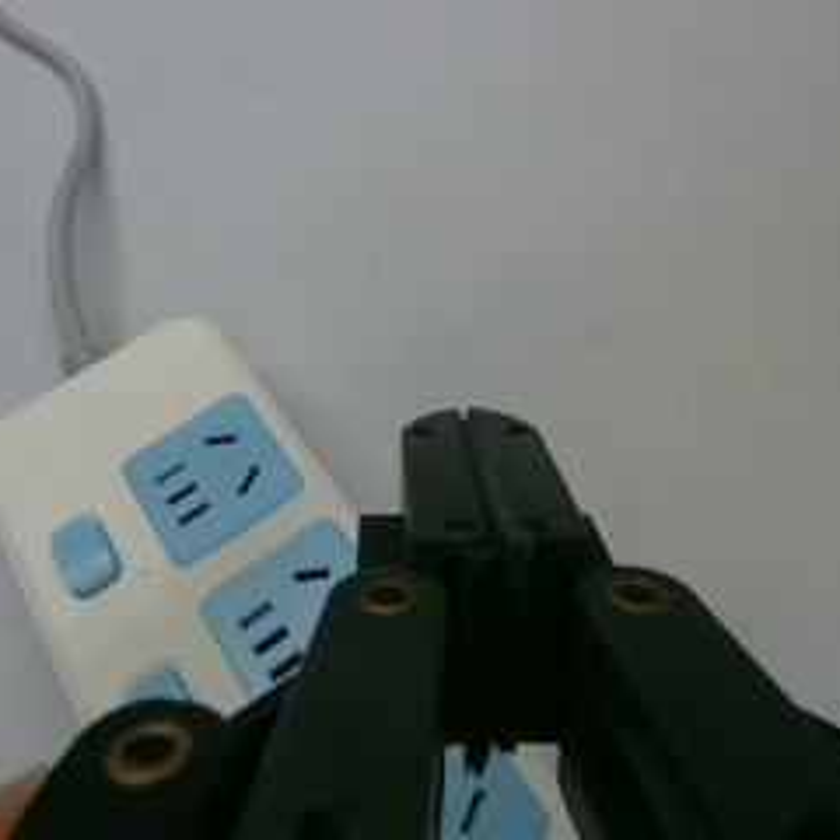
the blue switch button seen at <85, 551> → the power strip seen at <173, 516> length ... 2.0cm
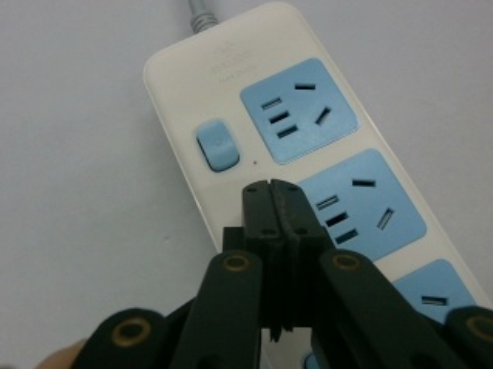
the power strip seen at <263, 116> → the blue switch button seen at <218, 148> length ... 2.1cm
